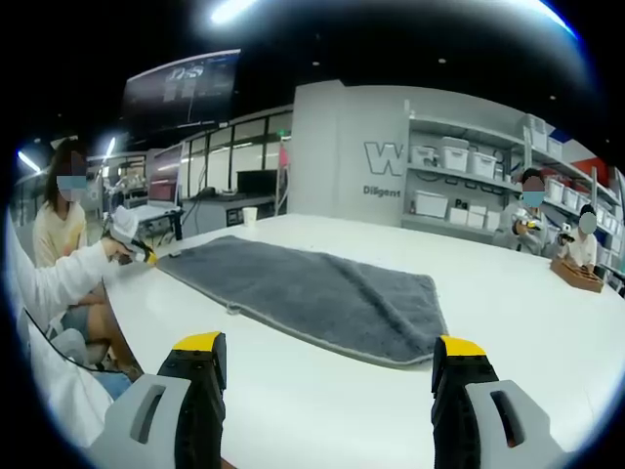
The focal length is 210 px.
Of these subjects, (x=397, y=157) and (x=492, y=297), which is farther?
(x=397, y=157)

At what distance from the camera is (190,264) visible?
1.528 feet

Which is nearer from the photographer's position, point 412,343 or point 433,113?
point 412,343

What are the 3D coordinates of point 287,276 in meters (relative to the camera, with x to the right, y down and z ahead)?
(-0.080, 0.073, 0.447)

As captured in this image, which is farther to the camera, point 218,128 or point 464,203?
point 464,203

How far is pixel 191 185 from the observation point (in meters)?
4.701

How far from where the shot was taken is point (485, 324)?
28.7 cm

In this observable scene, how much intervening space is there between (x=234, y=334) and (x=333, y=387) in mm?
164

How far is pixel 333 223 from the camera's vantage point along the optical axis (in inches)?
45.15

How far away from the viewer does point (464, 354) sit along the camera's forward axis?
7.3cm

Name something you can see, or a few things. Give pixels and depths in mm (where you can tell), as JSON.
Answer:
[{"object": "white sleeve", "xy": [59, 278]}, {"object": "wall lettering", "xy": [384, 159], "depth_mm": 2577}]

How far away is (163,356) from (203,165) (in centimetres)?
554.7

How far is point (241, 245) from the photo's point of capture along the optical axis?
63.2 cm

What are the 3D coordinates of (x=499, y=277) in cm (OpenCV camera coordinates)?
(58.8, 11.4, 50.0)

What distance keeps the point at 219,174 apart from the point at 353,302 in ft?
16.300

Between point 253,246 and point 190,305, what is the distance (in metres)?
0.331

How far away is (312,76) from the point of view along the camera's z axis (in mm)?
2415

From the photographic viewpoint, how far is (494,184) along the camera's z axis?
5.051 ft
